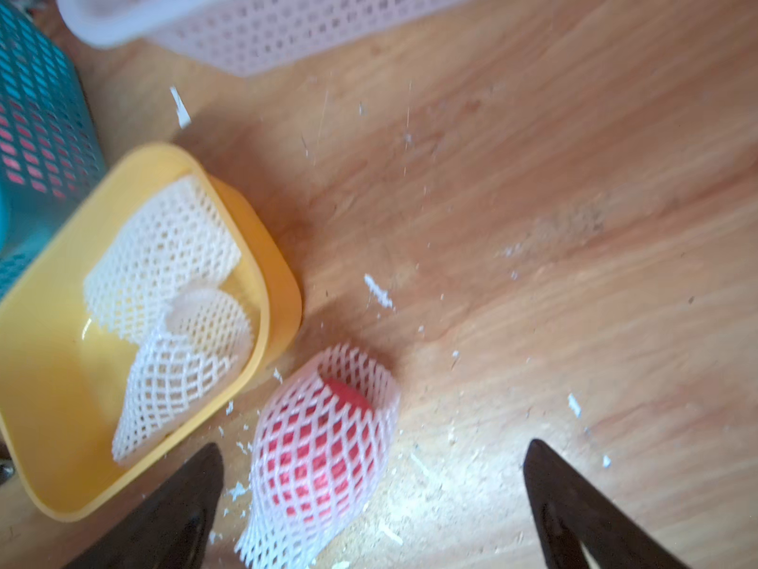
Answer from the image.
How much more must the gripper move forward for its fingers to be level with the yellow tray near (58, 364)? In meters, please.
0.158 m along the approach axis.
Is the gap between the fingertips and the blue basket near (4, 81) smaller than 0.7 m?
Yes
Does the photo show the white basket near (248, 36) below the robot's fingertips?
No.
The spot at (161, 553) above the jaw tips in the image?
No.
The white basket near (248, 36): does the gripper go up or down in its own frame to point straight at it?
It's up.
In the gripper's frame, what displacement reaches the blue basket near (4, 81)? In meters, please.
You'd move 0.274 m left, 0.103 m up and 0.202 m forward.
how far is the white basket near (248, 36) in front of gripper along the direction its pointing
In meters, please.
0.190 m more.
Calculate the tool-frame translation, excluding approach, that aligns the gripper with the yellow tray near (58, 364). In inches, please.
The sideways and vertical offset from the gripper's axis to the yellow tray near (58, 364) is 11.3 in left and 4.1 in down.
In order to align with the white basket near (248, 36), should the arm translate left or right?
Should be left.
